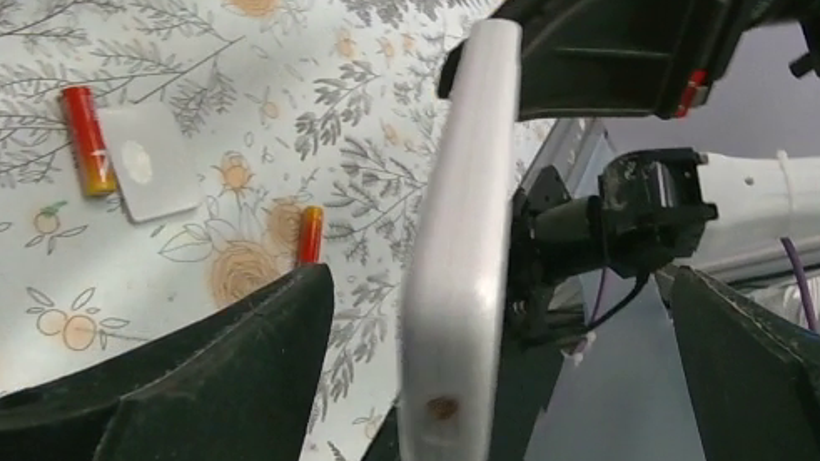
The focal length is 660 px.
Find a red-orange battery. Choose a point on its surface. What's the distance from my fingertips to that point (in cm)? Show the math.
Where the fingertips would meet: pixel (501, 280), depth ≈ 14.9 cm
Red-orange battery: pixel (77, 99), depth ≈ 25.2 cm
Forward = object depth - fingertip depth = 25.2 - 14.9 = 10.3 cm
Right of the fingertips ≈ -16.6 cm
Down from the fingertips ≈ -5.8 cm
Straight-line distance = √(forward² + right² + down²) = √(10.3² + (-16.6)² + (-5.8)²) = 20.4 cm
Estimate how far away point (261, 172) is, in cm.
33.2
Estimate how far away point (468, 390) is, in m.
0.110
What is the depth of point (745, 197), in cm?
48.0
